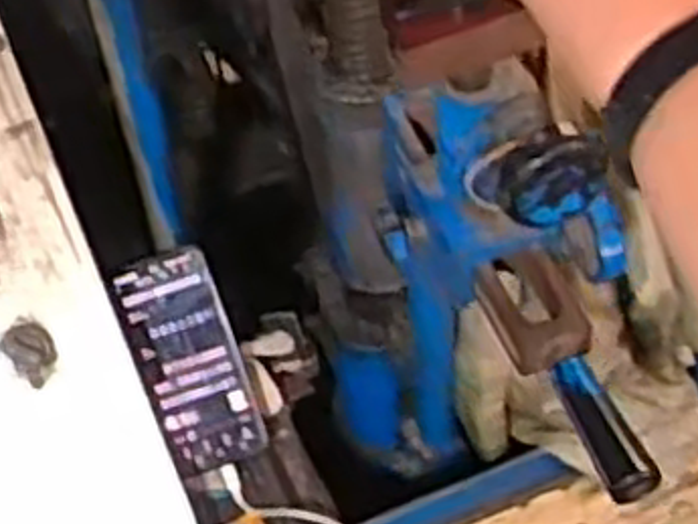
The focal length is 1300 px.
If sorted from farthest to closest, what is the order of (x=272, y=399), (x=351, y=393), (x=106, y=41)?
(x=351, y=393), (x=272, y=399), (x=106, y=41)

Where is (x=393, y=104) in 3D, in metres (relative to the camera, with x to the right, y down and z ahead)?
(0.026, -0.091, 0.764)

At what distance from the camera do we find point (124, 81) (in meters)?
0.83

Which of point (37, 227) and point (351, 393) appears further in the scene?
point (351, 393)

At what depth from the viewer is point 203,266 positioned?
93.5cm

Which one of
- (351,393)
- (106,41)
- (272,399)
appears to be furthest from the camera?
(351,393)

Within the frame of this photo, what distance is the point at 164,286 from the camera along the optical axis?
93.6 cm

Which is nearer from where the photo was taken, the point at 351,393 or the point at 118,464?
the point at 118,464

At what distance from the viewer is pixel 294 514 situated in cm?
91.7

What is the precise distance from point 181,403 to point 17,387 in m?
0.13

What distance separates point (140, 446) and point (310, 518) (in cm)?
13.2

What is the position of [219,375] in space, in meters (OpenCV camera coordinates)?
(-0.094, 0.083, 0.948)

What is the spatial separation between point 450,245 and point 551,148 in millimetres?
92

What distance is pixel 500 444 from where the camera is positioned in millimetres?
999

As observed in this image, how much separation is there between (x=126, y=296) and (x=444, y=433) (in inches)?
10.52

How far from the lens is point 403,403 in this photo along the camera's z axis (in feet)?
3.45

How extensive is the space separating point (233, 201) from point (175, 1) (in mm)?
172

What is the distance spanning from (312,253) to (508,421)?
22.9 centimetres

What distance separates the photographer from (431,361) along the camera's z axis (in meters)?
0.95

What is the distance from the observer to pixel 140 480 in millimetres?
874

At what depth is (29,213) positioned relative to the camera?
2.859 ft

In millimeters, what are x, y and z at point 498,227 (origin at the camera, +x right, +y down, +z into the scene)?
(78, -18, 675)
